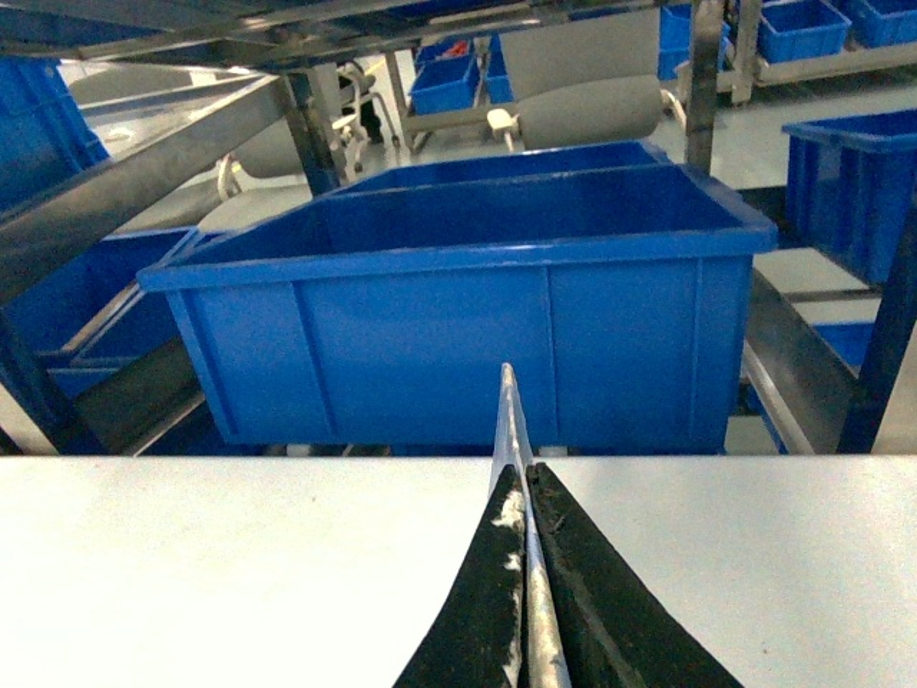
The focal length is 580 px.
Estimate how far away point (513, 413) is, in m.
0.12
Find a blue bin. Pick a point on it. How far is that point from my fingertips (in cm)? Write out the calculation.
Where the fingertips would meet: at (523, 488), depth ≈ 10.0 cm
Blue bin: at (330, 333), depth ≈ 44.8 cm
Ahead = object depth − fingertip depth = 44.8 − 10.0 = 34.8 cm
Right of the fingertips ≈ -12.0 cm
Down from the fingertips ≈ -4.2 cm
Straight-line distance = √(ahead² + right² + down²) = √(34.8² + (-12.0)² + (-4.2)²) = 37.0 cm
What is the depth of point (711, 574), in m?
0.30
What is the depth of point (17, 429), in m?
0.48
